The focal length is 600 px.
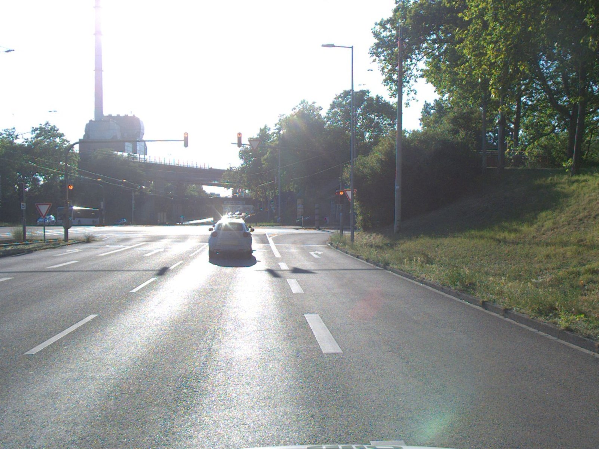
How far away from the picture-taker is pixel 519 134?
182 ft

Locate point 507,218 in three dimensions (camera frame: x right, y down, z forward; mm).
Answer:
(9039, -240, 25962)

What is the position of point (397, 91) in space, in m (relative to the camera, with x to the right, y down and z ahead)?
(5.47, -7.06, 33.33)

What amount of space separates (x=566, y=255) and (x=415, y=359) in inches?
426

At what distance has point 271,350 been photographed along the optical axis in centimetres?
725

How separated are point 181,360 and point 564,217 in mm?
18382

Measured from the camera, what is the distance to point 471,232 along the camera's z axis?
80.3ft

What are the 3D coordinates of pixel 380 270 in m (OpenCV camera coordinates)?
(2.56, 1.39, 19.03)

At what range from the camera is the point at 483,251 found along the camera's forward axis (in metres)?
20.2

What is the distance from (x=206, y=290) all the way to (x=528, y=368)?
8.14 m

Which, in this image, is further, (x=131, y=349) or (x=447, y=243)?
(x=447, y=243)

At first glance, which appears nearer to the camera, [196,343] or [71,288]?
[196,343]

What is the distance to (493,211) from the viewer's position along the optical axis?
29294 millimetres

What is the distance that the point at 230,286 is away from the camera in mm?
13902

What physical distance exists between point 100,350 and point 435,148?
3287cm

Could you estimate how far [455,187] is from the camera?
37904 mm

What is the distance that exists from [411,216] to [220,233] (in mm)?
17220

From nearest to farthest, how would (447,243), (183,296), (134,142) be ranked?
(183,296)
(447,243)
(134,142)

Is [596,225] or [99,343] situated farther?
[596,225]

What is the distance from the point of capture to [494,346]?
25.3ft

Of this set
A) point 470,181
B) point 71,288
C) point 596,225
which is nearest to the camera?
point 71,288

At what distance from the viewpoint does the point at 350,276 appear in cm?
1701

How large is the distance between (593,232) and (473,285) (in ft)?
22.2
